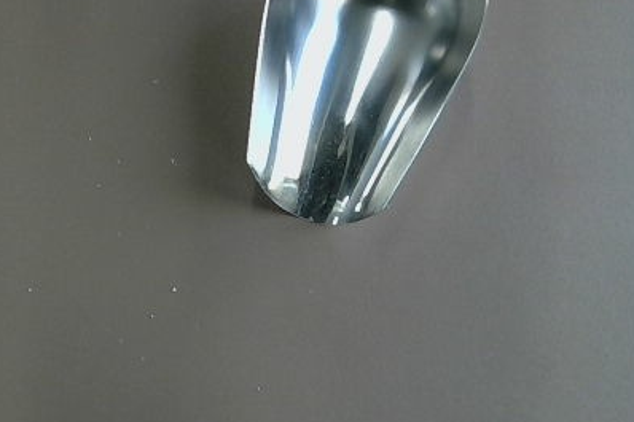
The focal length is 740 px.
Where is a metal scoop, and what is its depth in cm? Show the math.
Pixel: (375, 7)
Edge pixels: (267, 6), (469, 57)
Size in pixels = √((469 − 267)² + (57 − 6)²) = 208 px
Real size ≈ 9.4 cm
Depth = focal length × real size ÷ size in pixels = 740 × 9.4 ÷ 208 = 33.4 cm
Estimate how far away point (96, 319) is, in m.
0.35
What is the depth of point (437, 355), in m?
0.34
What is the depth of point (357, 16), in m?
0.35
